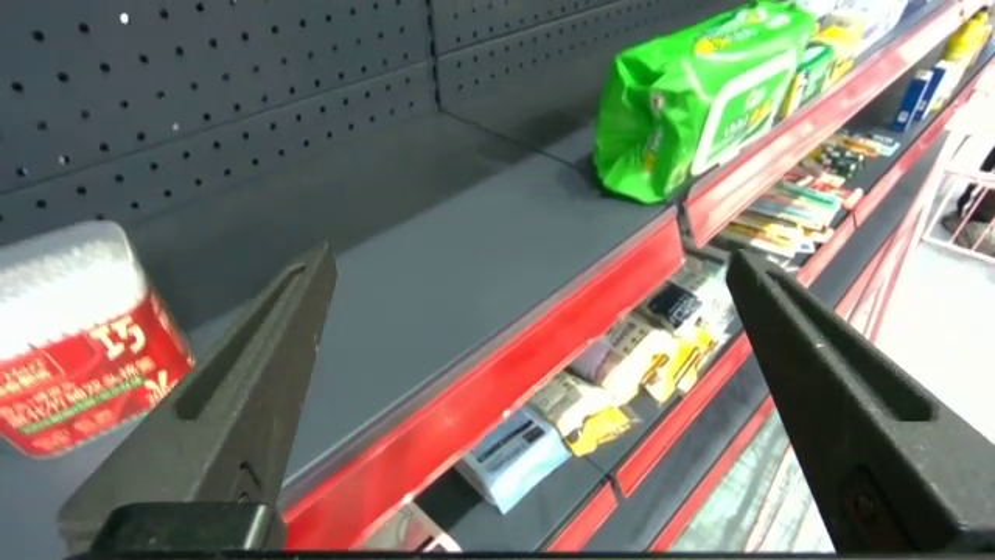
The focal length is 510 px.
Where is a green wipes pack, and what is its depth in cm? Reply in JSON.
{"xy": [695, 87], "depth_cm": 34.4}
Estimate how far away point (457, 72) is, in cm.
59.8
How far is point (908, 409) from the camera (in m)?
0.08
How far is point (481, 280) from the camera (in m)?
0.34
